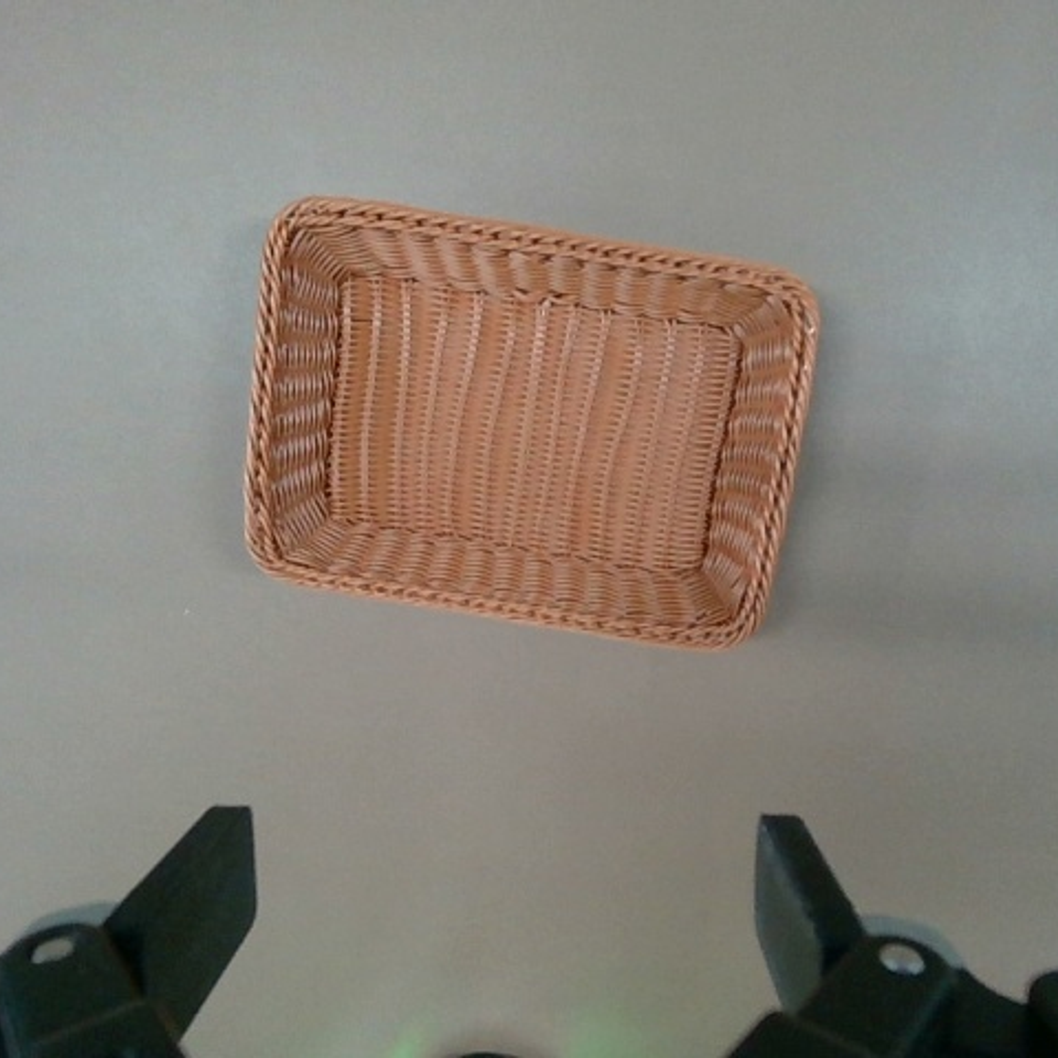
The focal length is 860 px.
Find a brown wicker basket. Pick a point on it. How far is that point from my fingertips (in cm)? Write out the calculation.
Where the fingertips would meet: at (506, 861), depth ≈ 16.4 cm
Brown wicker basket: at (525, 424), depth ≈ 59.6 cm
Ahead = object depth - fingertip depth = 59.6 - 16.4 = 43.2 cm
Right of the fingertips ≈ -1.4 cm
Down from the fingertips ≈ -14.2 cm
Total distance = √(ahead² + right² + down²) = √(43.2² + (-1.4)² + (-14.2)²) = 45.5 cm
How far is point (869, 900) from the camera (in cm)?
66.6
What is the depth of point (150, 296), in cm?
59.1
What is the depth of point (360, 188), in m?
0.573
